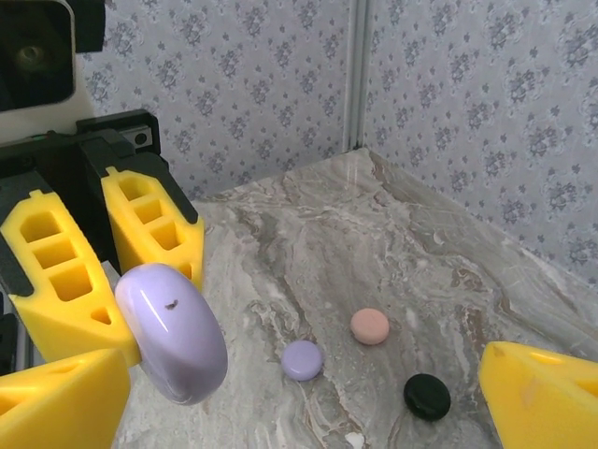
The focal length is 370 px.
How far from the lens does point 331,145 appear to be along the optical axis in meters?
0.920

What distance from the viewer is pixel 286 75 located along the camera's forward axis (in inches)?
29.89

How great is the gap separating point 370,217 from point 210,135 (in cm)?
36.3

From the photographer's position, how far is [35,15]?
0.391 feet

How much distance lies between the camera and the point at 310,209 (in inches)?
27.35

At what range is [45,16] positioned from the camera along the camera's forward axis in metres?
0.121

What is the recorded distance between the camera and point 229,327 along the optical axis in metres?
0.491

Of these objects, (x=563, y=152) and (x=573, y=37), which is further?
(x=563, y=152)

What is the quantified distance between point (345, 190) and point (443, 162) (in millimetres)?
199

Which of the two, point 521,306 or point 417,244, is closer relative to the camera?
point 521,306

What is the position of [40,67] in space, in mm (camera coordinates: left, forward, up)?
(94, 131, 57)

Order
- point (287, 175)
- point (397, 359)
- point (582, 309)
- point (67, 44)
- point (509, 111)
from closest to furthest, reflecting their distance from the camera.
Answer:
point (67, 44) → point (397, 359) → point (582, 309) → point (509, 111) → point (287, 175)

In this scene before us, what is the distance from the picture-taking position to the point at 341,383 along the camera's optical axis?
1.393ft

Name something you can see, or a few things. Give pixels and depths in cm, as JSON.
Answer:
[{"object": "pink puck", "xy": [370, 325], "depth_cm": 46.5}, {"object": "black puck", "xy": [427, 396], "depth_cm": 39.1}, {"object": "lavender puck", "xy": [302, 359], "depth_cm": 43.0}]

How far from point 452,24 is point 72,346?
694mm

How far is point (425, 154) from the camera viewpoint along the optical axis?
74.9 centimetres

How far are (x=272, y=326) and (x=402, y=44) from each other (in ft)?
1.921

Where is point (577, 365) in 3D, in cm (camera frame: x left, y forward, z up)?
(-5.8, 7.6, -2.9)
